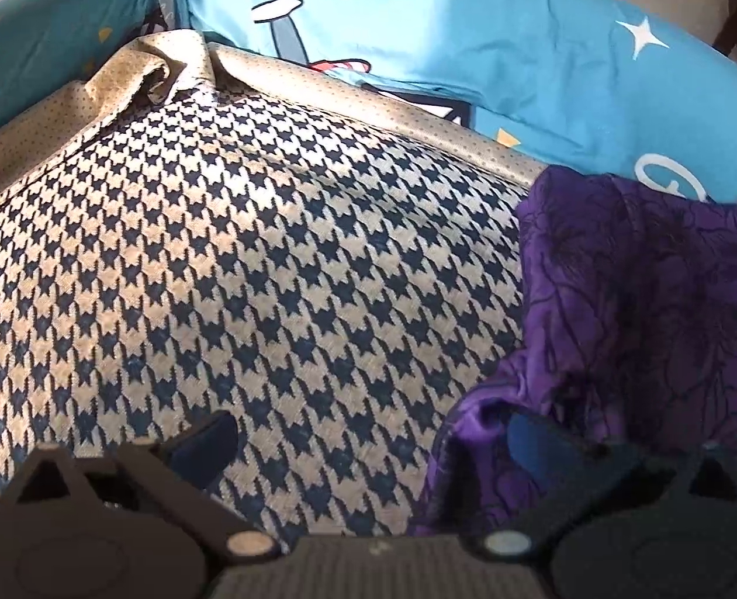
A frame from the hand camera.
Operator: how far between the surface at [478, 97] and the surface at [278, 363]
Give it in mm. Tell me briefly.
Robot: Approximately 269 mm.
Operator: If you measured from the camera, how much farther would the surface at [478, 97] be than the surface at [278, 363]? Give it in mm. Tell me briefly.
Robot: Something like 103 mm.
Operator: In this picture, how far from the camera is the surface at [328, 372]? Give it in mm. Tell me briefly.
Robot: It's roughly 227 mm from the lens.
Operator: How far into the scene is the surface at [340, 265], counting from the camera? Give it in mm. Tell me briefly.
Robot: The surface at [340, 265] sits about 267 mm away.
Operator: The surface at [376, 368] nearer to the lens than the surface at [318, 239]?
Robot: yes
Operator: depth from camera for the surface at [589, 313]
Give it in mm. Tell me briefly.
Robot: Roughly 185 mm.
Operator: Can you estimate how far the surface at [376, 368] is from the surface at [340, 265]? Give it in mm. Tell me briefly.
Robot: I'd say 72 mm.
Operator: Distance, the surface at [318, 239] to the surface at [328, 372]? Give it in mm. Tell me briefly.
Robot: Estimated: 91 mm.
